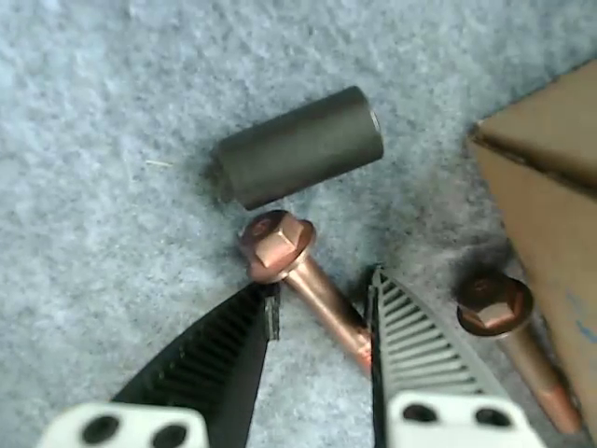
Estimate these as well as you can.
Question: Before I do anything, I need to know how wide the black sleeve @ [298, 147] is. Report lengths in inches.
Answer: 0.7 in

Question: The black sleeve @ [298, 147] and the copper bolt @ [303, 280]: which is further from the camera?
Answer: The copper bolt

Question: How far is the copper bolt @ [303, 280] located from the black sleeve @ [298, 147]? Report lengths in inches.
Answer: 1.5 in

